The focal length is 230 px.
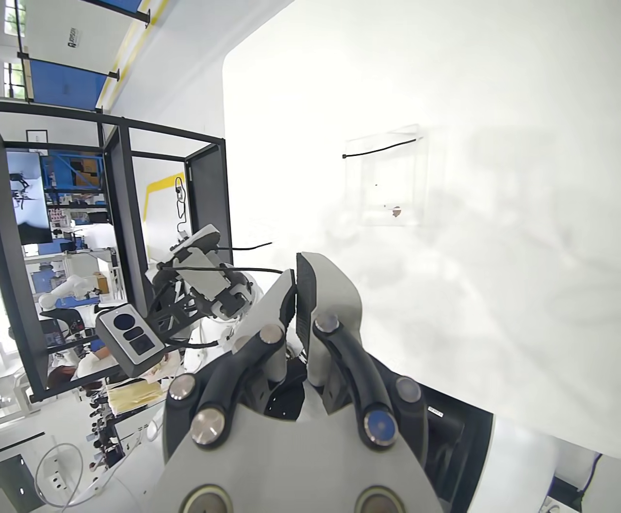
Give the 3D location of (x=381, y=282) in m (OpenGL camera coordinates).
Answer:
(0.119, -0.045, -0.353)

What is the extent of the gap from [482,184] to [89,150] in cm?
139.1

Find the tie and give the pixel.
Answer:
(252, 269)

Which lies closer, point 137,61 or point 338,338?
point 338,338

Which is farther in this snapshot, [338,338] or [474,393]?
[474,393]

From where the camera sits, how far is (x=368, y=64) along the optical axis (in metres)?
0.32

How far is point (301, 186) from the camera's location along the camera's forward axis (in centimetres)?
43.0

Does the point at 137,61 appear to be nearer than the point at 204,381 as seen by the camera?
No

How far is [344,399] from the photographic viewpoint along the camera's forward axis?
0.237ft

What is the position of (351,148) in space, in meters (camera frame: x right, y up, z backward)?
(0.075, 0.160, -0.354)

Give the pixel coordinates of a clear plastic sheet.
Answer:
[382, 193]

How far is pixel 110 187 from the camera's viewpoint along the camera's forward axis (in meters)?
0.90

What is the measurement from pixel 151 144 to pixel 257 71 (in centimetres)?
255.4

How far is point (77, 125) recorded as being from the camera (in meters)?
3.02

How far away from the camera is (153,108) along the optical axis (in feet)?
7.43

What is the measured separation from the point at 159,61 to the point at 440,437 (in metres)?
3.27

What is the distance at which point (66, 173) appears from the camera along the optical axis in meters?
2.92

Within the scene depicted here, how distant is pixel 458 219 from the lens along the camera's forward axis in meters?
0.28

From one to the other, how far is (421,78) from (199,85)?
196.7 centimetres
